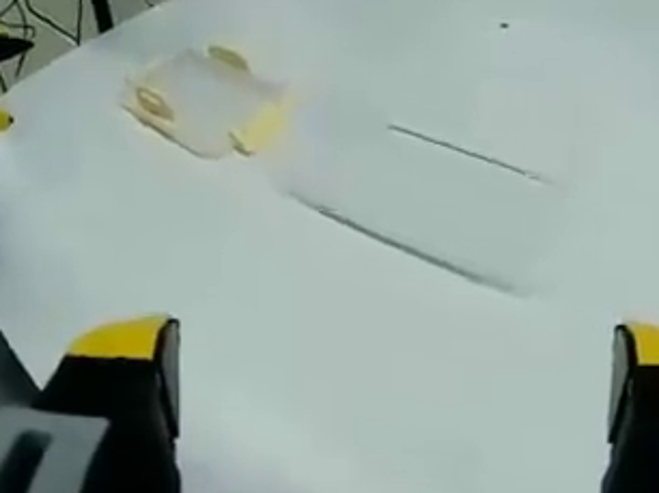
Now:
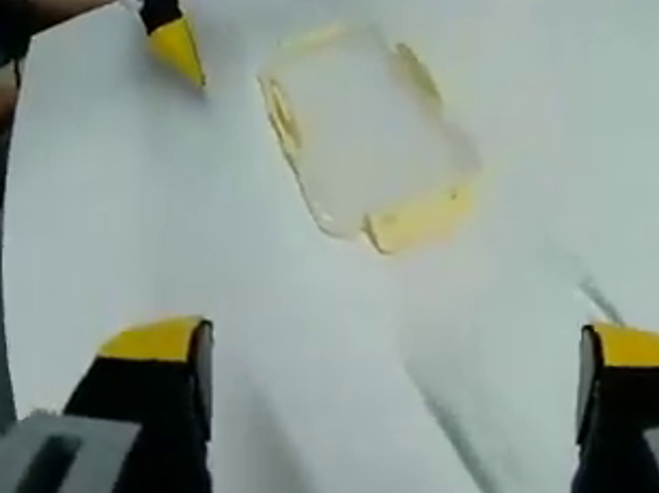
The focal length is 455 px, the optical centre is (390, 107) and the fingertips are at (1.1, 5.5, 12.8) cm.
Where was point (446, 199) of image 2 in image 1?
[275, 112]
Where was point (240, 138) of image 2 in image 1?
[124, 136]
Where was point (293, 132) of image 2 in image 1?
[165, 113]
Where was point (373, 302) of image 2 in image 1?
[254, 184]
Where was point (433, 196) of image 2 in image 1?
[265, 115]
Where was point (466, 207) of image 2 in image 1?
[293, 114]
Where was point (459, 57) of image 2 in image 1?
[262, 43]
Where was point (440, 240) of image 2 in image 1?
[282, 135]
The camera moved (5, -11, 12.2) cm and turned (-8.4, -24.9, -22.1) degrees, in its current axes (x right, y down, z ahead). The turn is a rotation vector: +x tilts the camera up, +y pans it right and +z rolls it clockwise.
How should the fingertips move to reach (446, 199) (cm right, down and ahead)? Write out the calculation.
Match in image 1: (275, 112)
Lens distortion: small
Corrected for the turn = (275, 112) rotated by (8.4, 24.9, 22.1) degrees = (491, 40)
Disparity in y = 40 − 199 = -159 px
Pixels from centre = 40 − 107 = -67 px
Depth = (focal length × move down − pixels from centre × move ahead) ÷ disparity = (455 × (-11) − (-67) × 12.2) ÷ (-159) = (-5005 − (-817.4)) ÷ (-159) = -4187.6 ÷ (-159) = 26.3 cm
Right of the camera = (x − centre x) × depth ÷ focal length = (446 − 390) × 26.3 ÷ 455 = 3.2 cm
Down from the camera = (y − centre y) × depth ÷ focal length = (199 − 107) × 26.3 ÷ 455 = 5.3 cm
Offset = (right, down, depth) − fingertips = (3.2, 5.3, 26.3) − (1.1, 5.5, 12.8) = (2.1, -0.2, 13.5) cm
If I closed now, would that point be between the fingertips? no
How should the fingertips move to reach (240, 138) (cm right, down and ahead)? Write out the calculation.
Match in image 1: (124, 136)
Lens distortion: too large to triangulate
Depth ≈ 29.4 cm
Right of the camera ≈ -10.2 cm
Down from the camera ≈ 2.1 cm
Offset = (right, down, depth) − fingertips = (-10.2, 2.1, 29.4) − (1.1, 5.5, 12.8) = (-11.3, -3.4, 16.6) cm
If I closed now, would that point be between the fingertips? no
